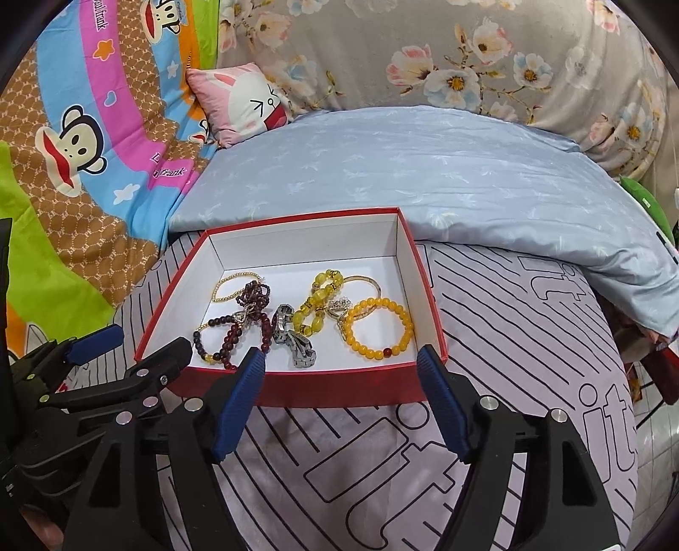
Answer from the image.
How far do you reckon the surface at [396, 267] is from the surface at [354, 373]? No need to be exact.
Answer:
Between the surface at [396, 267] and the surface at [354, 373], the distance is 7 in.
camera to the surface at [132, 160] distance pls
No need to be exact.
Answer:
The z-distance from the camera to the surface at [132, 160] is 16 in.
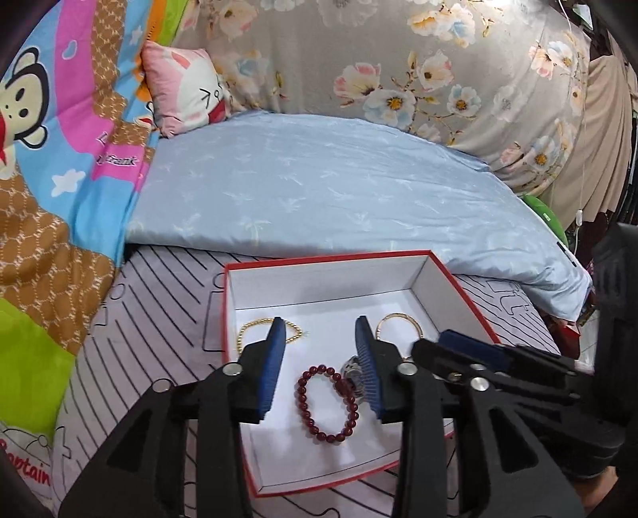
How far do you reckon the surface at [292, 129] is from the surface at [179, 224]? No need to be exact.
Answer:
Between the surface at [292, 129] and the surface at [179, 224], the distance is 23 in.
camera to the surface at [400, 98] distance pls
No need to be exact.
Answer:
The z-distance from the camera to the surface at [400, 98] is 32 in.
